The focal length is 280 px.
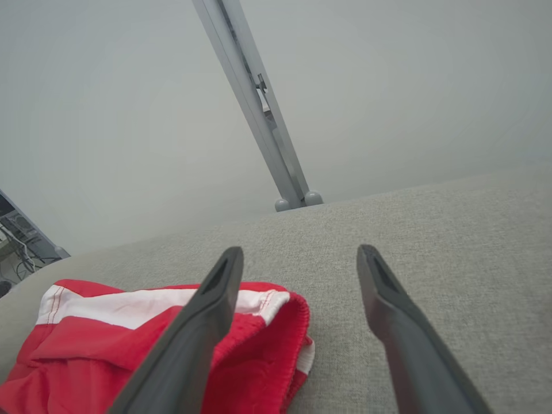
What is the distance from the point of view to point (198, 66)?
1.920 feet

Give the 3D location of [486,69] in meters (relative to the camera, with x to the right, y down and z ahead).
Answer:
(0.335, -0.220, 0.438)

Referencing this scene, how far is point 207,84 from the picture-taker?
23.59 inches

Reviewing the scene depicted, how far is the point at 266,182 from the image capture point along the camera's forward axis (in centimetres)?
68.8

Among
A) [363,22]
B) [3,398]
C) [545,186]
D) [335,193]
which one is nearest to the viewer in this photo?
[3,398]

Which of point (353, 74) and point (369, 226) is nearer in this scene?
point (369, 226)

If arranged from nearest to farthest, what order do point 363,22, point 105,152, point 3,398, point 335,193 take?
point 3,398
point 363,22
point 335,193
point 105,152

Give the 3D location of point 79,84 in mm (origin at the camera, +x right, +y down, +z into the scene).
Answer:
(-446, -277, 686)

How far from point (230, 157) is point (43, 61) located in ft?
1.538

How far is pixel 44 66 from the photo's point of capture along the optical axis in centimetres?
68.7

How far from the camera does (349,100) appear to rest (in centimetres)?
53.7

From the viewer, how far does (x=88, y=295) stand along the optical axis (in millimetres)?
289

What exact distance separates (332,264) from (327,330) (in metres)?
0.068

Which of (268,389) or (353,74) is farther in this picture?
(353,74)

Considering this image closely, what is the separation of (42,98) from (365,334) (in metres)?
0.916

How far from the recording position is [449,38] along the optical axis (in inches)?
17.12

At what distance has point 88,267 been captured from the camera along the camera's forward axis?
46.9 centimetres

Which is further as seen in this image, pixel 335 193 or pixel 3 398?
pixel 335 193

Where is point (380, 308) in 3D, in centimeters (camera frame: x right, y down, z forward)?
(3.0, 2.9, 7.8)

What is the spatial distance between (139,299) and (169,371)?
0.212 meters

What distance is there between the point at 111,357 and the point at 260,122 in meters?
0.520

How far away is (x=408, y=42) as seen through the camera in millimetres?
457

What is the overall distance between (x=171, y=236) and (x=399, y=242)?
0.349 metres
